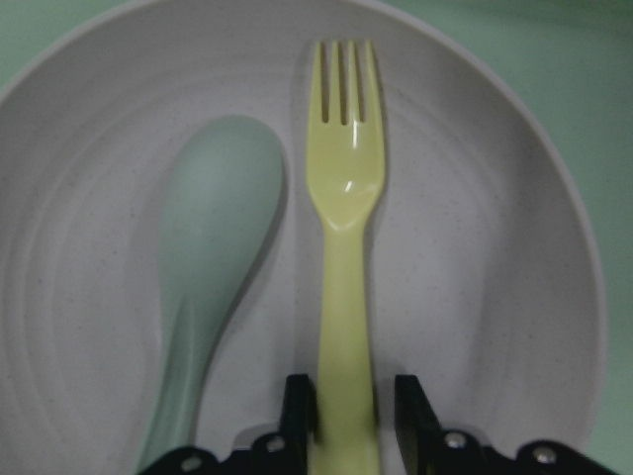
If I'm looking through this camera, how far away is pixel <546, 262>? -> 5.6 inches.
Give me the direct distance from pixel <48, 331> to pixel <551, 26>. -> 7.9 inches.
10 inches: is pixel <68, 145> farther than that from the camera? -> No.
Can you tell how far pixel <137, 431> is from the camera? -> 6.2 inches.
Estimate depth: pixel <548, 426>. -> 5.7 inches.
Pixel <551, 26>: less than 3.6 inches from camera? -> No.
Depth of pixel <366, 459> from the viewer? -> 5.7 inches.
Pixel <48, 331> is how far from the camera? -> 6.2 inches.
